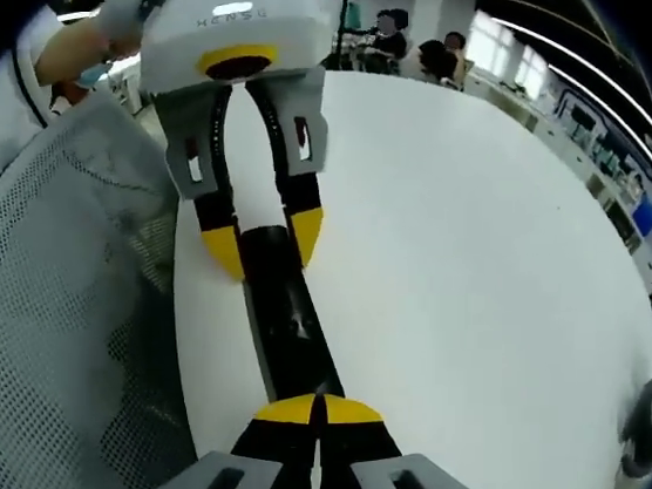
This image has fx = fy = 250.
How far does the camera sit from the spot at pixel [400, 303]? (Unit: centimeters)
17.3 cm.
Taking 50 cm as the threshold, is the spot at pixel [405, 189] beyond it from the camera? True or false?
False.
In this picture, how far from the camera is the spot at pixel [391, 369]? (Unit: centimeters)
14.2 cm.
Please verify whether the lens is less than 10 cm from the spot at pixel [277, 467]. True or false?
True.
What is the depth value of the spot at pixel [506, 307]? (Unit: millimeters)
176 mm.
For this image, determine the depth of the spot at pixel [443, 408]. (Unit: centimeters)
12.4 cm.
